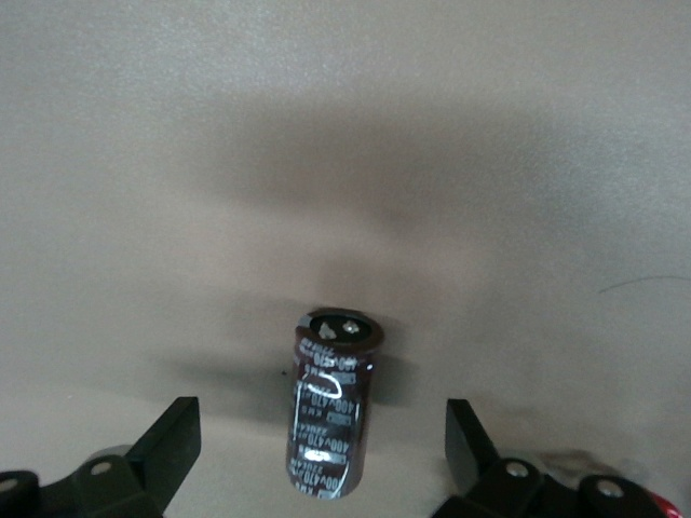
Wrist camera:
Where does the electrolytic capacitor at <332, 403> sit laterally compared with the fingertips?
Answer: right 0.5 centimetres
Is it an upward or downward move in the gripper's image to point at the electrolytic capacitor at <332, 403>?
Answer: up
